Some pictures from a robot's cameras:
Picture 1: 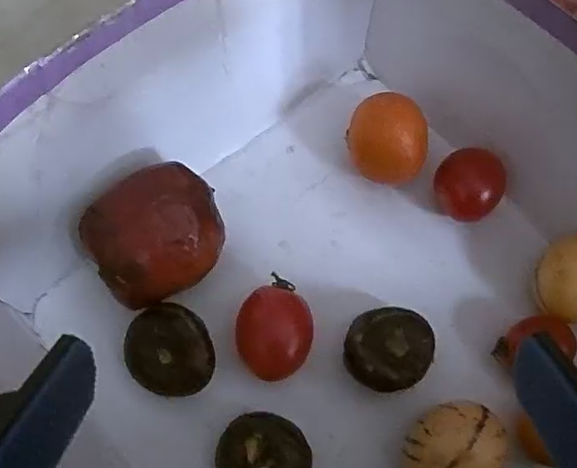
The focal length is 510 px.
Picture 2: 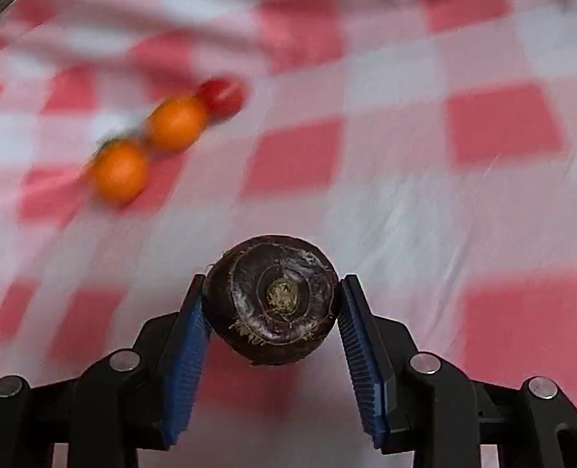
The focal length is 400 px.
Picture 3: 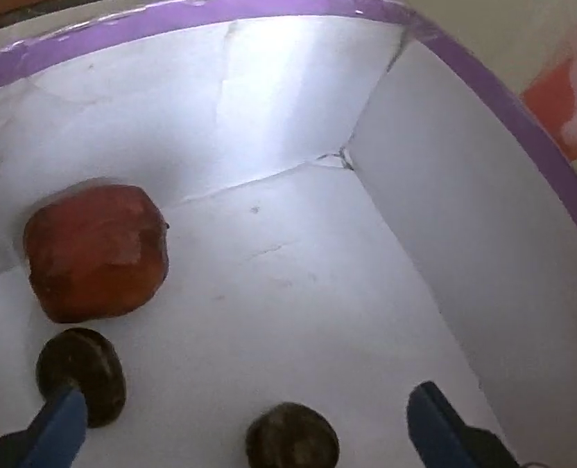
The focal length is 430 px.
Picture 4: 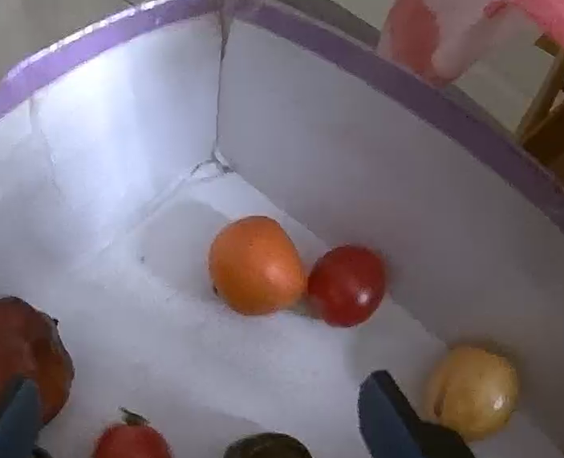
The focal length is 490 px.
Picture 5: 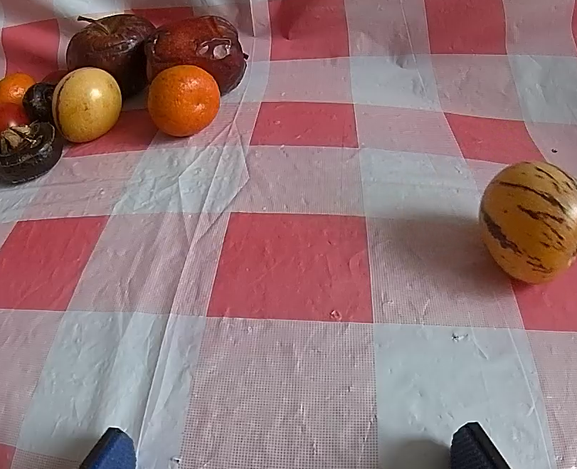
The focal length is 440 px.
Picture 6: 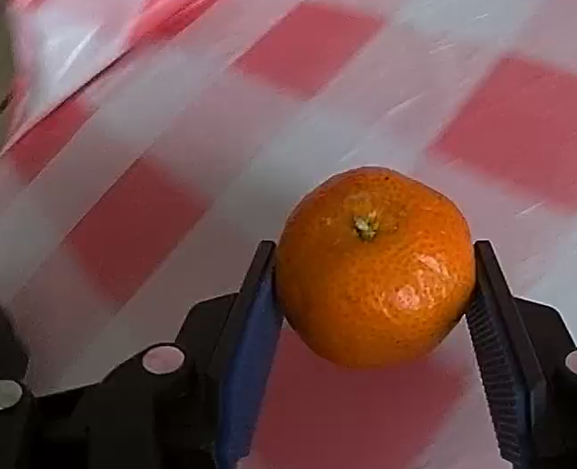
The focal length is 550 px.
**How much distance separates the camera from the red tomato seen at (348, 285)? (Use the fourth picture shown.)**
8.4 inches

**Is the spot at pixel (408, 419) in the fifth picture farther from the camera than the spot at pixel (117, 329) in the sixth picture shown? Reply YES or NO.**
NO

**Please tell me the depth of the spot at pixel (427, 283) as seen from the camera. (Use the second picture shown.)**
5.6 inches

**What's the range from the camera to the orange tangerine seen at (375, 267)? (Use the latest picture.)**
3.8 inches

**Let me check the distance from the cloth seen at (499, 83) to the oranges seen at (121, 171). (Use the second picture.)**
9.4 inches

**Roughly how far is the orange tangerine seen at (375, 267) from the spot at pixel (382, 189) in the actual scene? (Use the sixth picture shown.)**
0.7 inches

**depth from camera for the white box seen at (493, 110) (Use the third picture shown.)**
6.3 inches

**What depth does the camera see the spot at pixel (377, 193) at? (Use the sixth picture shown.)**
4.1 inches

